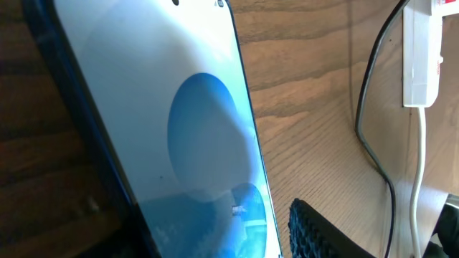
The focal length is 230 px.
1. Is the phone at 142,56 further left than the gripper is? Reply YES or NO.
YES.
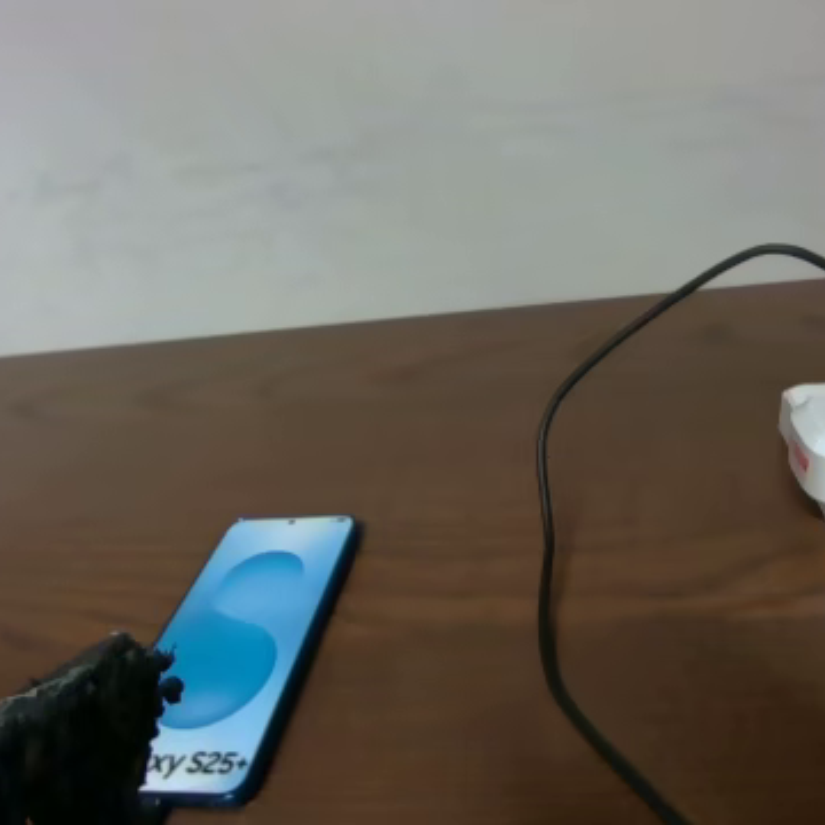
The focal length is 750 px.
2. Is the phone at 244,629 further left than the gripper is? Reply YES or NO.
YES.
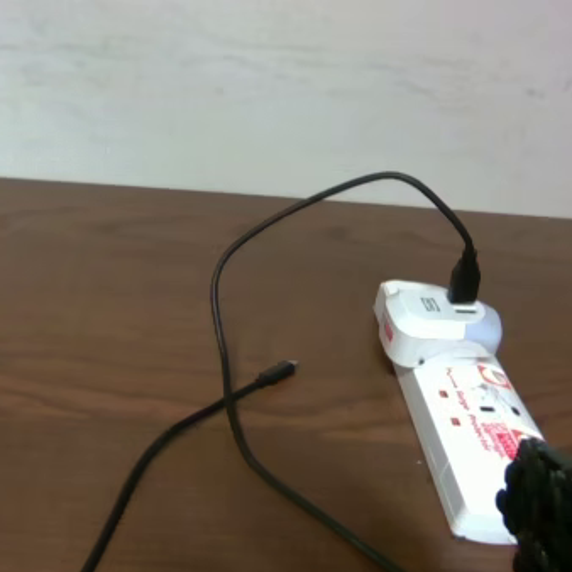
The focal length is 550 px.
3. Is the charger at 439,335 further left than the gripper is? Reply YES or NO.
NO.
